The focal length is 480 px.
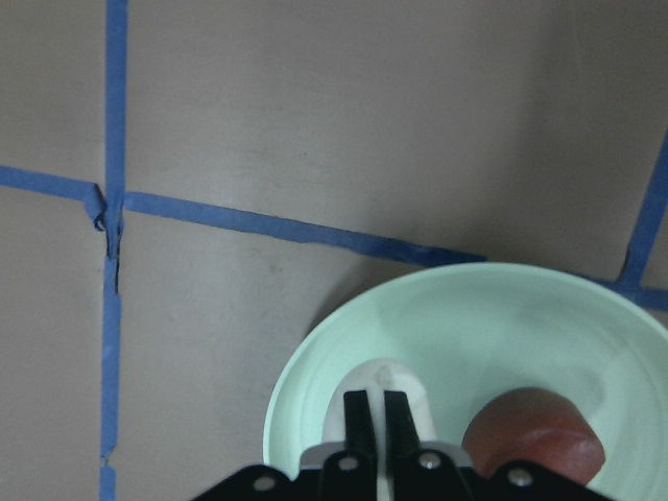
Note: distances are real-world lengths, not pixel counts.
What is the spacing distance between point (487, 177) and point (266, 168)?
98 millimetres

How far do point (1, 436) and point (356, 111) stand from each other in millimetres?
276

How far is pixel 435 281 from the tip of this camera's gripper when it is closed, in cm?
6.9

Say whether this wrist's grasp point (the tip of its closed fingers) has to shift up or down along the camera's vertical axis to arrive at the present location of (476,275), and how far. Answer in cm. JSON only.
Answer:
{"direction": "up", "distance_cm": 4.8}

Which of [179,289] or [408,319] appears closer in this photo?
[408,319]

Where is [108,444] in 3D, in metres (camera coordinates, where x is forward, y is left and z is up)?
(0.274, 0.130, -0.109)

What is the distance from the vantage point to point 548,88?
0.195 metres

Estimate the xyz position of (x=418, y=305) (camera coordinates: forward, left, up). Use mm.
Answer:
(217, -36, -24)

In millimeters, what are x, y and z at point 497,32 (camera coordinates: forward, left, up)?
(192, -64, 87)

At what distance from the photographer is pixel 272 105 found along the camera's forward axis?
0.695ft

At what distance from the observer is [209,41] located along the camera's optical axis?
0.208 metres

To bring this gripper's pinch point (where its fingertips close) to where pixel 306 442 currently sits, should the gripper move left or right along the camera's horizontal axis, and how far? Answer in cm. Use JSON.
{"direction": "left", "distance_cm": 2.8}

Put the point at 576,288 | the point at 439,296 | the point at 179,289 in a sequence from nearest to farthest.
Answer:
the point at 576,288, the point at 439,296, the point at 179,289

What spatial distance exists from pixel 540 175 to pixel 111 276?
0.209 m

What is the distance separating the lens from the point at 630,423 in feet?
0.726

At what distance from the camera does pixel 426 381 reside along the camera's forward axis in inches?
9.09

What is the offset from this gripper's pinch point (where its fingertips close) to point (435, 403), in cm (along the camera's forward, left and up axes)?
(7.3, -3.5, -1.5)

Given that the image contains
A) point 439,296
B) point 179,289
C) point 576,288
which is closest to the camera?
point 576,288

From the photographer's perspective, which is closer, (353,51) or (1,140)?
(353,51)

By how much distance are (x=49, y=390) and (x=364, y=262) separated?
0.632 ft

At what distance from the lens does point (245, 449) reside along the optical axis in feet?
0.861

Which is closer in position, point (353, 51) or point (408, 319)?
point (353, 51)

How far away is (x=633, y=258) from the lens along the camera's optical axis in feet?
0.683

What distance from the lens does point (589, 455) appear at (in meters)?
0.195

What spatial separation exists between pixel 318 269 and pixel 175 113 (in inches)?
3.79

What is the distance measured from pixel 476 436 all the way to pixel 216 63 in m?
0.201

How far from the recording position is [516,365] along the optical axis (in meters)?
0.224
